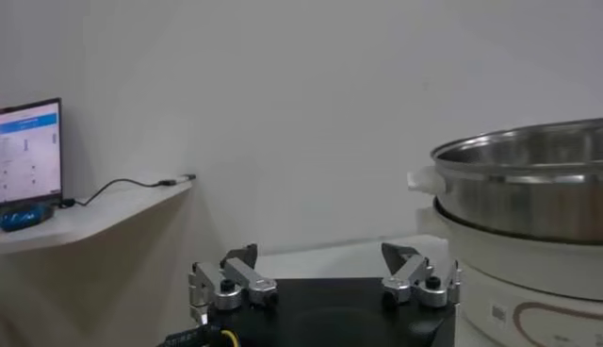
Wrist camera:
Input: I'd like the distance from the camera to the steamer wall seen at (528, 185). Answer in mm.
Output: 283 millimetres
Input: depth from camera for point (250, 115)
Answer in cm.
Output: 70.6 centimetres
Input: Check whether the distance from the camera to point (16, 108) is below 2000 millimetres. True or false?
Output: True
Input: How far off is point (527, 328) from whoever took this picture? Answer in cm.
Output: 31.2 centimetres
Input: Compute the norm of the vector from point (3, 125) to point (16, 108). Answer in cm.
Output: 5.3 centimetres
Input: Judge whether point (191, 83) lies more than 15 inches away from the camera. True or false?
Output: True
